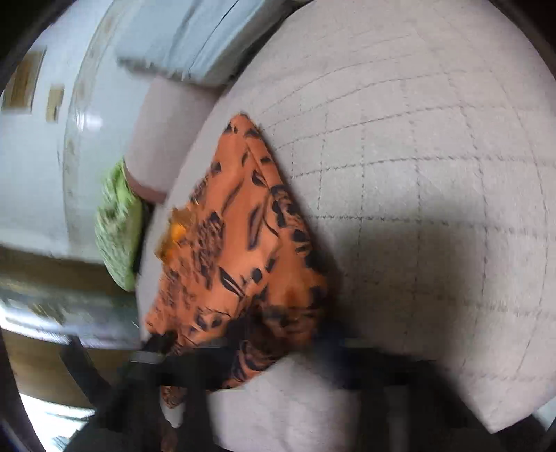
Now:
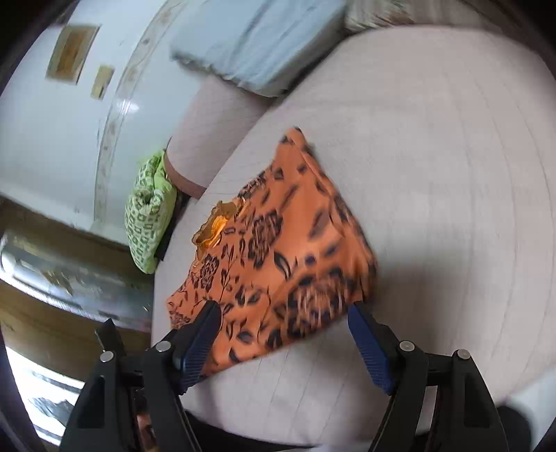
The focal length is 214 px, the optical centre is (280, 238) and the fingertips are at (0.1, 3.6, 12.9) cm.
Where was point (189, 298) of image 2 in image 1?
[163, 318]
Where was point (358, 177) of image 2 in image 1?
[311, 153]
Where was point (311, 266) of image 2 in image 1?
[258, 280]
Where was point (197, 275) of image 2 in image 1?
[165, 293]
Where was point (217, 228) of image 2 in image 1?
[178, 238]
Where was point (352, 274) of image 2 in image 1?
[297, 293]
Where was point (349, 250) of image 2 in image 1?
[287, 260]
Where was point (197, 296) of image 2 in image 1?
[169, 315]
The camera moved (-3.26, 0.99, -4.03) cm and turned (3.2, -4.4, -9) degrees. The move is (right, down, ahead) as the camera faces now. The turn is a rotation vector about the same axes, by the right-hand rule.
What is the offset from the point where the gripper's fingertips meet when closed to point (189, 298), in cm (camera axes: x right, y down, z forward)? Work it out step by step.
Match in image 1: (163, 318)
Lens distortion: too large to triangulate
Depth by eye ≈ 33.4 cm
Right of the camera ≈ -15.7 cm
Down from the camera ≈ 10.4 cm
Offset = (right, down, depth) - fingertips = (-15.7, 10.4, 33.4) - (0.1, 3.6, 12.9) = (-15.8, 6.8, 20.5) cm
Between the fingers? no
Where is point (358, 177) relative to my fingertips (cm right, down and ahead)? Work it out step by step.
Match in image 1: (311, 153)
Lens distortion: too large to triangulate
Depth by eye ≈ 19.8 cm
Right of the camera ≈ 7.8 cm
Down from the camera ≈ -6.1 cm
Offset = (right, down, depth) - fingertips = (7.8, -6.1, 19.8) - (0.1, 3.6, 12.9) = (7.7, -9.7, 6.9) cm
Between the fingers? no
